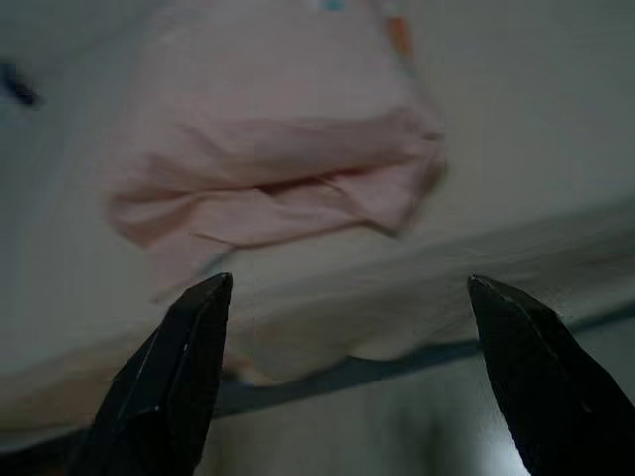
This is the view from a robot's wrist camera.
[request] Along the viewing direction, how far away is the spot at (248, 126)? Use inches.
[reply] Maybe 16 inches.
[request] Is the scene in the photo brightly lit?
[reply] No, the scene is dimly lit.
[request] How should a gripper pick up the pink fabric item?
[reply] Gently pinch a loose edge.
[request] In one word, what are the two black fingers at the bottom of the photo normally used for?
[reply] Gripping
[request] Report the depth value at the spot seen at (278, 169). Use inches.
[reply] Around 17 inches.
